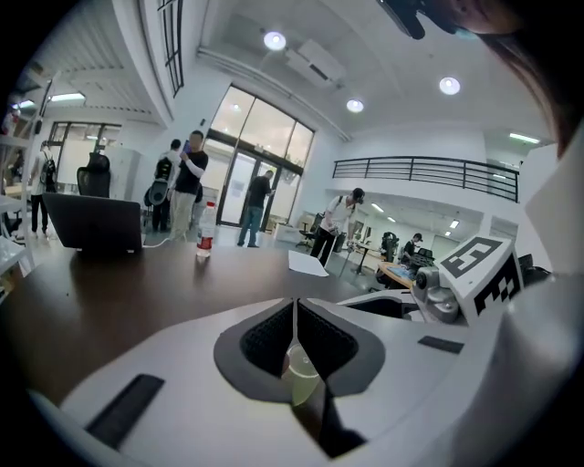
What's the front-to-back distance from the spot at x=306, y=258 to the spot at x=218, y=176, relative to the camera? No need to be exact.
2.6 meters
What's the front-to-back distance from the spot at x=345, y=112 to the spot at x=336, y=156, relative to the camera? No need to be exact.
1.1 meters
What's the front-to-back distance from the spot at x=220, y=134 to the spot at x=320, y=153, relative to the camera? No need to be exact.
1.6 meters
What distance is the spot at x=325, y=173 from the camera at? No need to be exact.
4.9 meters
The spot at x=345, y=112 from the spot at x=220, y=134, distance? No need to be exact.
4.2 meters
